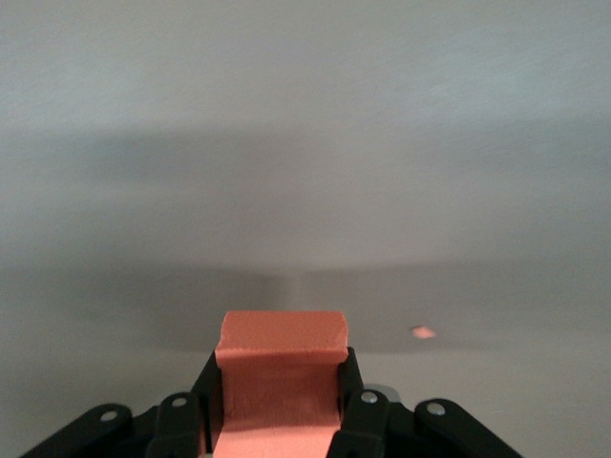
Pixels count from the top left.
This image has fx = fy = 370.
If I'm looking through this camera, how far away is the point at (121, 263)? (in cm) Approx. 27.0 centimetres
Can you tell how far the point at (405, 220) is from the camera? (in cm) Approx. 25.5 centimetres
Which is closest to the camera between the point at (509, 172) and the point at (516, 399)? The point at (509, 172)
